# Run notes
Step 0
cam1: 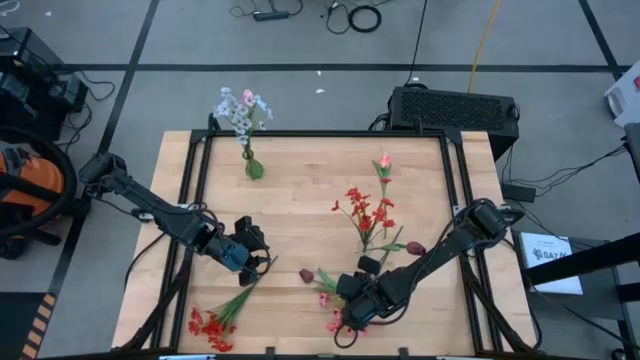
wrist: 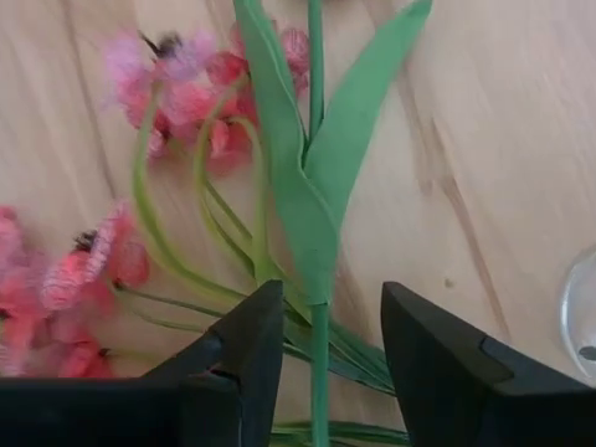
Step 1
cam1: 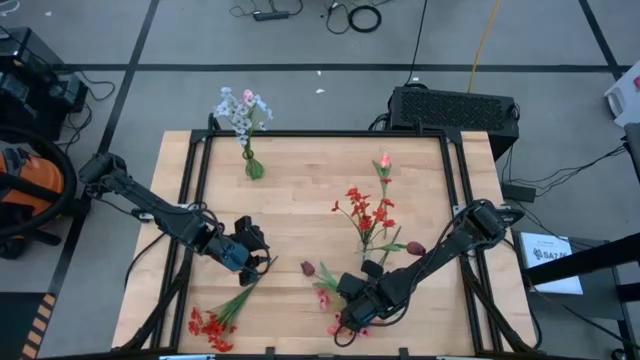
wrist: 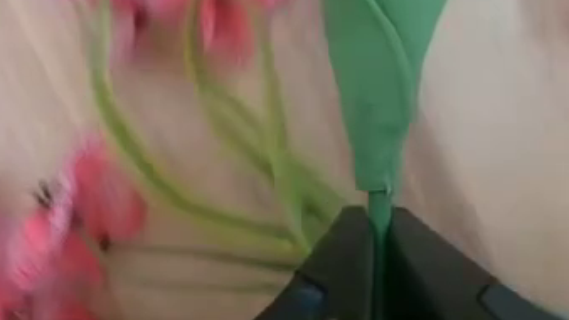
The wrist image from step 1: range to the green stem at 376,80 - 0.115 m
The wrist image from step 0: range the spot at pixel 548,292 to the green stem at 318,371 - 0.090 m
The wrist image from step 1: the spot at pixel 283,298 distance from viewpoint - 0.068 m
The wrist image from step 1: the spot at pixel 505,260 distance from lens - 0.131 m
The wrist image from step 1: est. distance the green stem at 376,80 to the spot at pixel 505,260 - 0.057 m
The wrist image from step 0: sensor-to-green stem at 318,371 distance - 0.117 m
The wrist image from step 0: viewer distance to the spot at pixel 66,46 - 0.146 m
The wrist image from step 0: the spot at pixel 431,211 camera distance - 0.144 m
